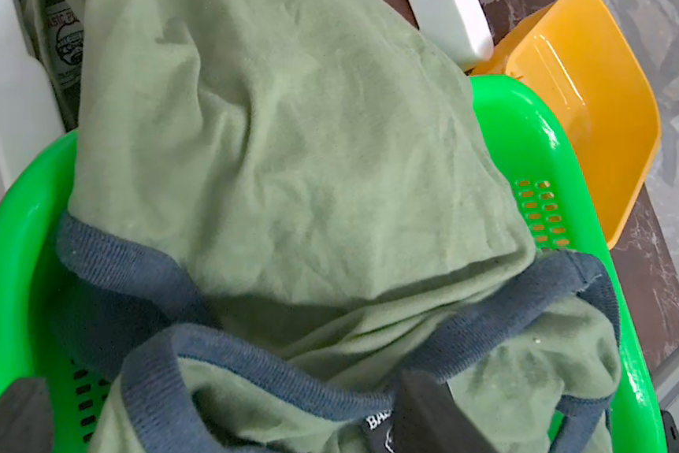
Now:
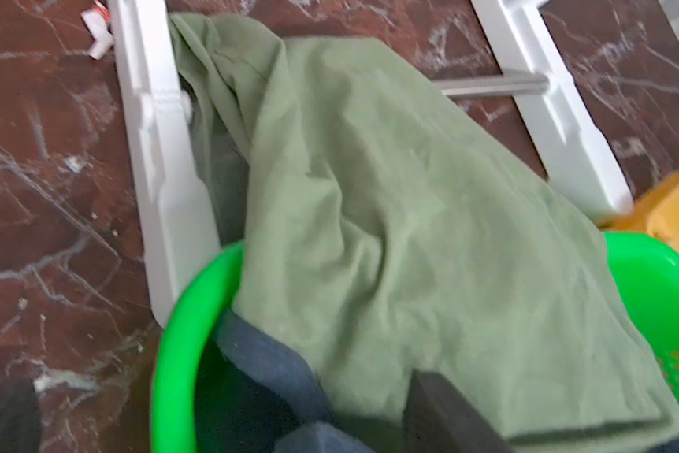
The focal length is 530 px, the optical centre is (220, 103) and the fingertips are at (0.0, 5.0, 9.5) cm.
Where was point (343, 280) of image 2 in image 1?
[203, 158]
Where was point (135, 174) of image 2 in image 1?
out of view
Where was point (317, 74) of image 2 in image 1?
out of view
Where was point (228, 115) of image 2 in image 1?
out of view
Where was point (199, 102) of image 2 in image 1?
out of view
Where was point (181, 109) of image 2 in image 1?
out of view
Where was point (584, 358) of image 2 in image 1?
[452, 206]
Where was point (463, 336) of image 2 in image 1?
[335, 202]
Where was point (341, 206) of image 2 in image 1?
[200, 75]
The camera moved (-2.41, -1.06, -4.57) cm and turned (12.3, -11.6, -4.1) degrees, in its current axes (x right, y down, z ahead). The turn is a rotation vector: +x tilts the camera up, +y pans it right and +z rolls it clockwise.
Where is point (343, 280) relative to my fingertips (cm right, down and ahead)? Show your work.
Match in image 1: (203, 158)
Lens distortion: small
With the camera's turn undone = (203, 158) rotated by (-12.3, 11.6, 4.1) degrees = (305, 282)
Parallax in x = 305 - 343 = -38 px
Pixels from centre = 305 - 220 = 85 px
Depth = (focal length * move right - pixels from centre * move ahead) / parallax = (530 * (-2.41) - 85 * (-4.57)) / (-38) = (-1277.3 - (-388.45)) / (-38) = -888.85 / (-38) = 23.4 cm
Right of the camera ≈ 5.4 cm
Down from the camera ≈ 7.4 cm
Offset = (right, down, depth) - fingertips = (5.4, 7.4, 23.4) - (0.0, 5.0, 9.5) = (5.4, 2.4, 13.9) cm
Between the fingers? no
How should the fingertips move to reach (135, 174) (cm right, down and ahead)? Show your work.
Match in image 1: out of view, so can't triangulate
Estimated depth ≈ 32.0 cm
Right of the camera ≈ -5.1 cm
Down from the camera ≈ 4.0 cm
Offset = (right, down, depth) - fingertips = (-5.1, 4.0, 32.0) - (0.0, 5.0, 9.5) = (-5.1, -1.0, 22.5) cm
Between the fingers? no
